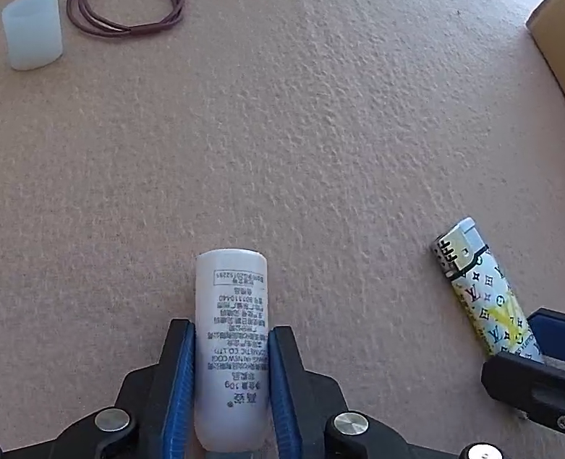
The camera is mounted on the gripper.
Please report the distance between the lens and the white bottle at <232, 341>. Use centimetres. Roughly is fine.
That's 11 centimetres.

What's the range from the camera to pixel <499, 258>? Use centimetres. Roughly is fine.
Its depth is about 18 centimetres.

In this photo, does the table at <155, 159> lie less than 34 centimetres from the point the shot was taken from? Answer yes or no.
yes

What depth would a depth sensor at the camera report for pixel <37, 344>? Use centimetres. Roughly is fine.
The depth is 11 centimetres.

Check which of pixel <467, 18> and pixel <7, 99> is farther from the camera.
It would be pixel <467, 18>.

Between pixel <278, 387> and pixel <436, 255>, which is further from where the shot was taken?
Pixel <436, 255>.

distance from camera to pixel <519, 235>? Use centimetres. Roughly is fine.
Close to 18 centimetres.

